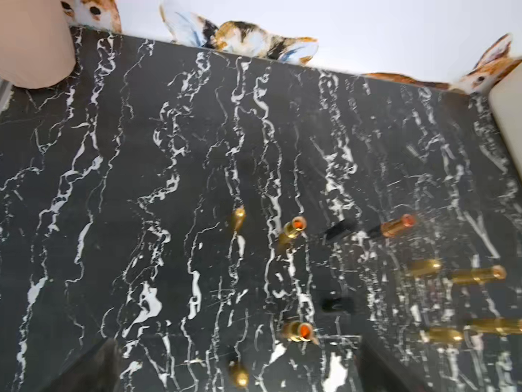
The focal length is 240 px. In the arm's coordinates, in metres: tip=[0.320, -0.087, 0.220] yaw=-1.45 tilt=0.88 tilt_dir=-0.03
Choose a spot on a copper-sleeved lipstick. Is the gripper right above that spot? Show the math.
Copper-sleeved lipstick: pixel (395, 225)
Going straight down, the gripper lands at: (209, 333)
Gap right in the image ≈ 0.229 m
Gap up in the image ≈ 0.115 m
Image right, in the arm's axes = (cos(yaw), sin(yaw)) = (cos(-1.45), sin(-1.45)) = (0.121, -0.993)
Image up, in the arm's axes = (-sin(yaw), cos(yaw)) = (0.993, 0.121)
Move = gap right × image right + gap up × image up = 0.229 × (0.121, -0.993) + 0.115 × (0.993, 0.121) = (0.142, -0.213) m
Goal = tip + move = (0.320, -0.087) + (0.142, -0.213) = (0.462, -0.300) m
Length of the move = √(0.142² + (-0.213)²) = 0.256 m
Lined up (within 0.02 m)? 0.256 ≥ 0.02, so no
